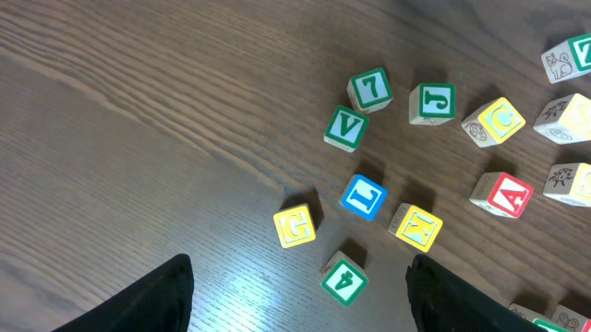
In a swap of the cube at pixel (495, 121) and the yellow block at pixel (294, 225), is the cube at pixel (495, 121)'s trip across the image toward the left or right?
left
When shrinking the frame from the right edge only, which survives the crop longest, the cube at pixel (495, 121) or the yellow block at pixel (294, 225)?
the yellow block
